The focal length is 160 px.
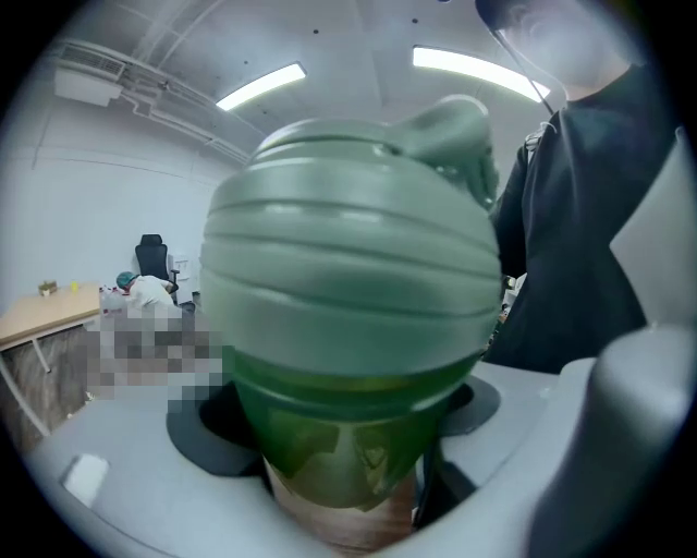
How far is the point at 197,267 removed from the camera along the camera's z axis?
8.393 ft

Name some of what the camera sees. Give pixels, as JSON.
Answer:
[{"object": "ribbed lid", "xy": [349, 283]}]

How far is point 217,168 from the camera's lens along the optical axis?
7.977 ft

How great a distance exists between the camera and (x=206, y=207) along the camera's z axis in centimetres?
248.4
